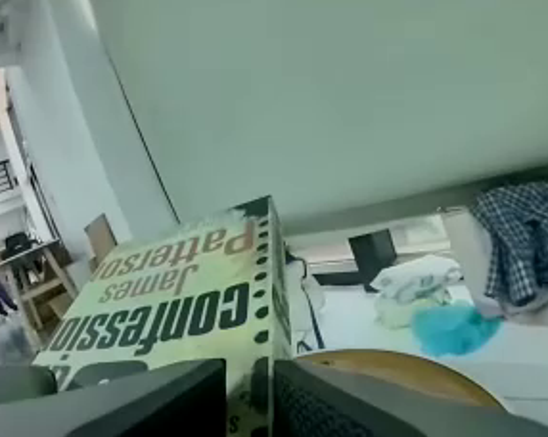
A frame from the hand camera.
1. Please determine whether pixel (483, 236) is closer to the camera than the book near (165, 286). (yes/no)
No
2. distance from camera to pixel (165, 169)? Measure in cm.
125.6
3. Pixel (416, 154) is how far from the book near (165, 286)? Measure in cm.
56.3
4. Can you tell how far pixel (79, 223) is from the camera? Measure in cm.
191.9
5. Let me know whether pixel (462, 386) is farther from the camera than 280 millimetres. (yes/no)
Yes
